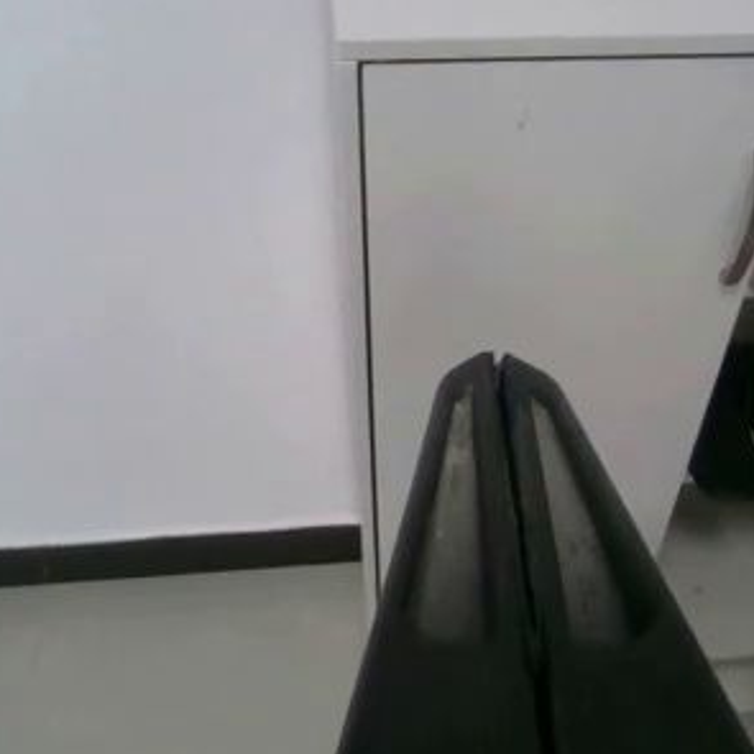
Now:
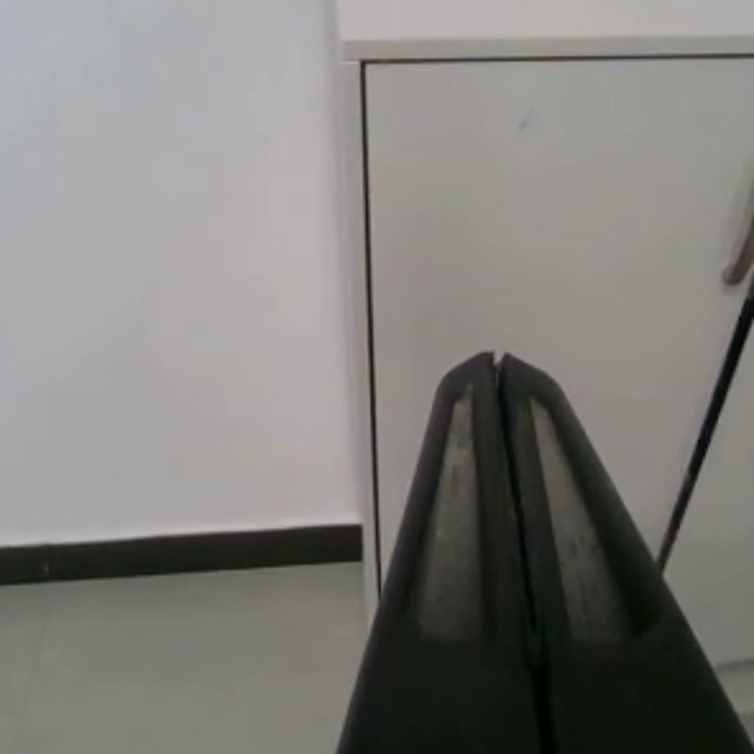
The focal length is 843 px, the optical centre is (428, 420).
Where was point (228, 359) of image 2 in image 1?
[226, 359]
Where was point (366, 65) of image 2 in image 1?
[363, 65]
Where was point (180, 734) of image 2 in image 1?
[179, 736]
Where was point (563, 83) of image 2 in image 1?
[561, 82]
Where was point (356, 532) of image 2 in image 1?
[355, 533]
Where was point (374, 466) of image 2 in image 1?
[373, 466]
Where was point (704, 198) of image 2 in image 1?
[702, 197]
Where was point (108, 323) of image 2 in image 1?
[106, 324]
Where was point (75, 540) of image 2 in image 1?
[73, 541]
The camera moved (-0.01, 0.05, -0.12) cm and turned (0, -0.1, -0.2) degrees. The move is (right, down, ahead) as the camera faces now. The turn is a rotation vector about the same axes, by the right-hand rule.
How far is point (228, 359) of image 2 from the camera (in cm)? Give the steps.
In image 1: (226, 359)
Lens distortion: small
Without the rotation = (226, 359) rotated by (0, 0.1, 0.2) degrees = (228, 358)
Shift in y = 358 - 359 = -1 px, too small to triangulate
Depth ~ 80.6 cm
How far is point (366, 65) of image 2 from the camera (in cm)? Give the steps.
In image 1: (363, 65)
Lens distortion: small
Without the rotation = (363, 65) rotated by (0, 0.1, 0.2) degrees = (366, 65)
Shift in x = 366 - 366 = 0 px, too small to triangulate
Depth ~ 36.2 cm
